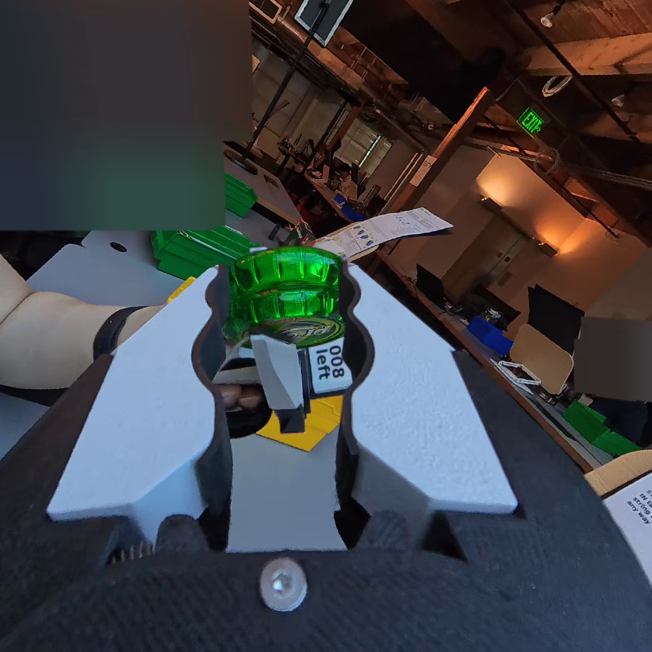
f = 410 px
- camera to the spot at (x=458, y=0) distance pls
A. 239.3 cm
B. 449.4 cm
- B. 449.4 cm
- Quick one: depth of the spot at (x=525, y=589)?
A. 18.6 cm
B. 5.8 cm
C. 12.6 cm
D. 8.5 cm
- B. 5.8 cm
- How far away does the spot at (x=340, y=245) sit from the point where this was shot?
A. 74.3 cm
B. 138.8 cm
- B. 138.8 cm
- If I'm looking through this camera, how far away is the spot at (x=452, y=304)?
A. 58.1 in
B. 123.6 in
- B. 123.6 in
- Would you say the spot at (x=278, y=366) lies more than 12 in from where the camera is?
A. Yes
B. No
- B. No
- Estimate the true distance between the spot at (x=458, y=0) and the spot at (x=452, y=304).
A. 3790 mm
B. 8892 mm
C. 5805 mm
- A. 3790 mm
